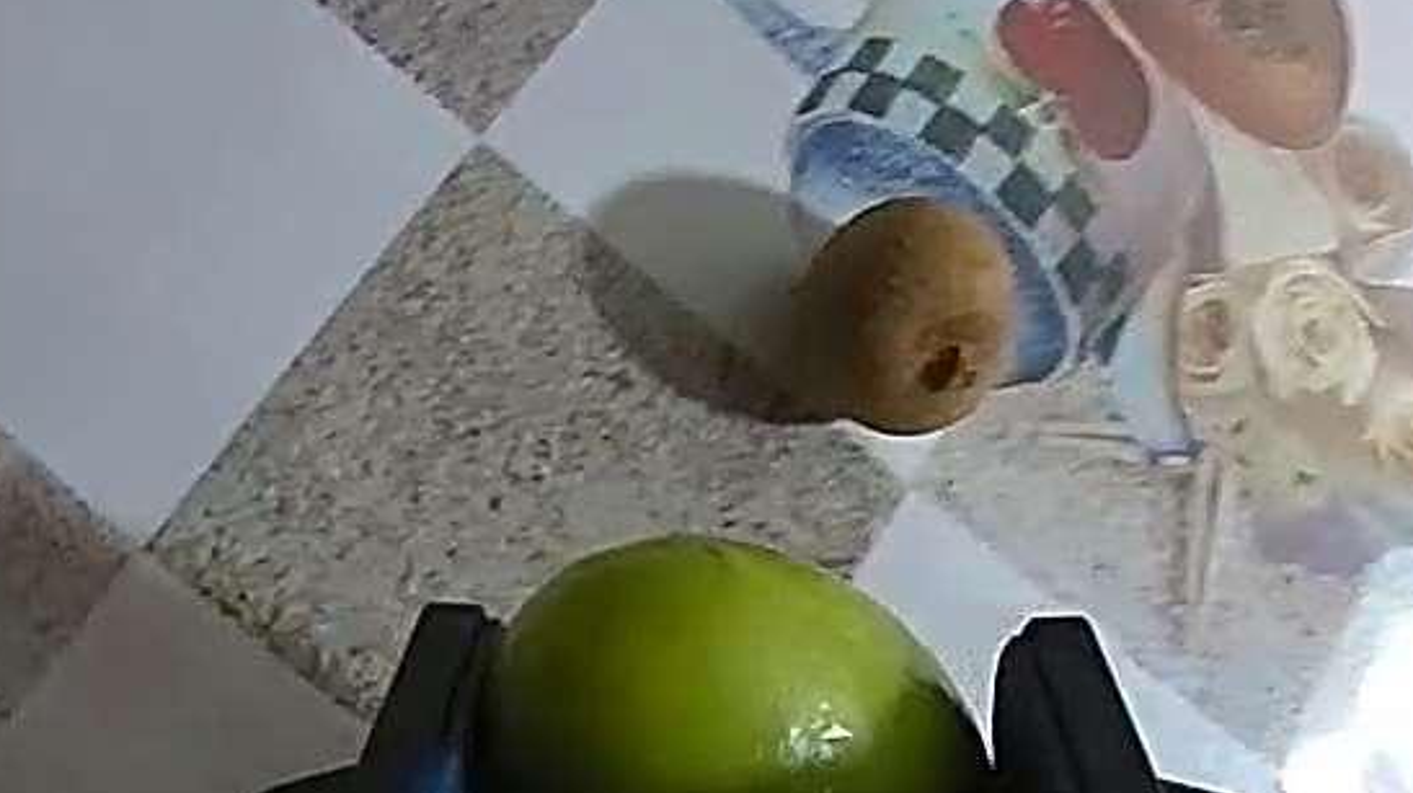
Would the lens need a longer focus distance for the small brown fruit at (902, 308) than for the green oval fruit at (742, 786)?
yes

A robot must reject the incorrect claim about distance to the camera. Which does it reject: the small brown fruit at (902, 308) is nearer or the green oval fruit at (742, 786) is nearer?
the small brown fruit is nearer

